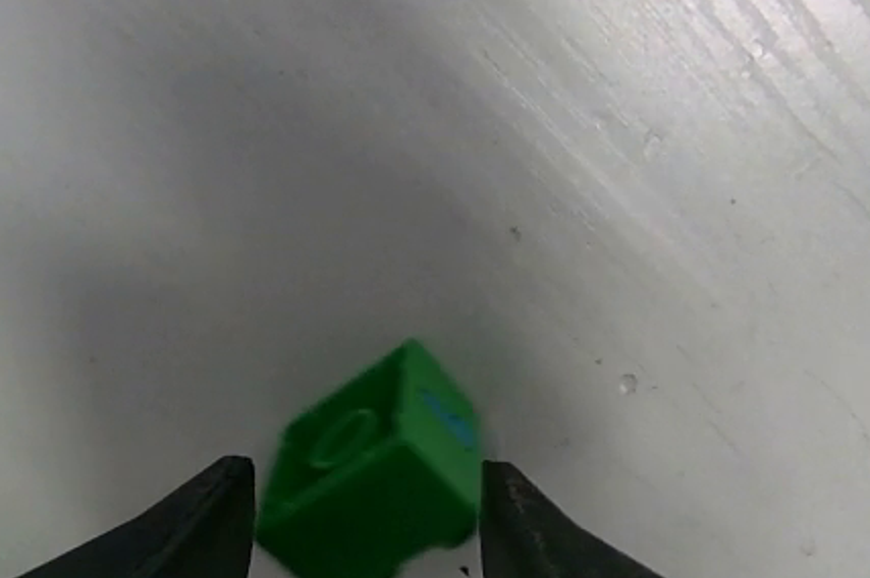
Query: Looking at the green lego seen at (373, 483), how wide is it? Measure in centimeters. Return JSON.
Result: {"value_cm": 4.1}
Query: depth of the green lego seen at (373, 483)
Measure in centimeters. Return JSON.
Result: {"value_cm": 11.9}
